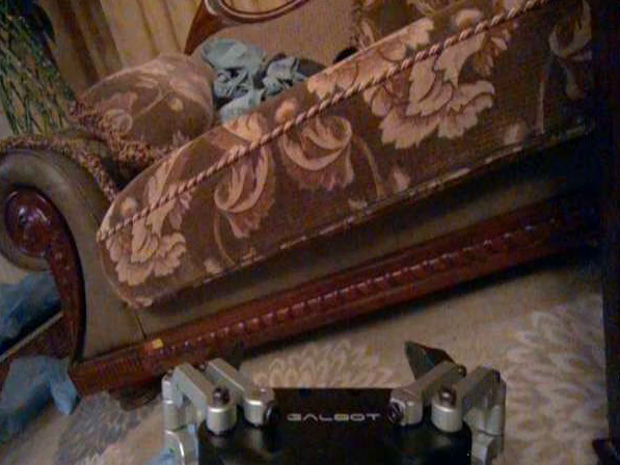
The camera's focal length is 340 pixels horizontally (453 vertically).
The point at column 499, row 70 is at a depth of 54.7 cm.
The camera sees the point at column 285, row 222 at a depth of 65.0 cm.
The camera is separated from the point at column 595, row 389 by 53.4 cm.
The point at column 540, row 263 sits 79.5 cm from the camera.
